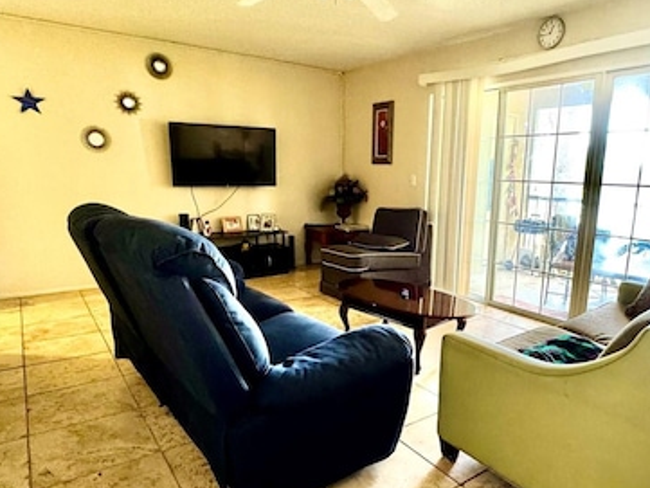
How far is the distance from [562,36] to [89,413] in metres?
3.83

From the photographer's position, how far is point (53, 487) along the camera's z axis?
1835 mm

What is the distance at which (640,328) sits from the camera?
3.66ft

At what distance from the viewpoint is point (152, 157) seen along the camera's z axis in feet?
15.9

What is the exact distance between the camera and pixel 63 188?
451 cm

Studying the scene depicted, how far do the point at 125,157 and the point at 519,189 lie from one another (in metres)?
3.68

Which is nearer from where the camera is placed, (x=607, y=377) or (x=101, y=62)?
(x=607, y=377)

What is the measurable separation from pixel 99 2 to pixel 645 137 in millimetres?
3978

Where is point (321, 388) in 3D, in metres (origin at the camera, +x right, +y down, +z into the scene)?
(0.00, 0.48, 1.50)

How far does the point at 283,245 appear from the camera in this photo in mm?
5336

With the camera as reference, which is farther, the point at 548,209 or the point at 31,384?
the point at 548,209

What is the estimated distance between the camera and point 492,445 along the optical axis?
1558 millimetres

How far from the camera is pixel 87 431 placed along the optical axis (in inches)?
87.3

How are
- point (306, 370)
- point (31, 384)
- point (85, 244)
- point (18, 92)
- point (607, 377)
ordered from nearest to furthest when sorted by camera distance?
point (607, 377) < point (306, 370) < point (85, 244) < point (31, 384) < point (18, 92)

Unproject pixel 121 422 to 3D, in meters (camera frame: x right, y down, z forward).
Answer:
(-0.95, 0.87, 2.28)

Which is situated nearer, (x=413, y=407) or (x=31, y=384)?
(x=413, y=407)

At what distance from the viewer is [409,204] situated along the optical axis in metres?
4.85

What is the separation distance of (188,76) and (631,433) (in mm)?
4839

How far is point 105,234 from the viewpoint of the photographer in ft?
5.37

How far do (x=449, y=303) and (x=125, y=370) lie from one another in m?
2.01

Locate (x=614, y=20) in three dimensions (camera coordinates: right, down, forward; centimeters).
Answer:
(195, -148, 295)

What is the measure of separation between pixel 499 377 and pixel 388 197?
12.5 feet

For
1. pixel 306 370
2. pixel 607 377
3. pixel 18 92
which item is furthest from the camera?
pixel 18 92
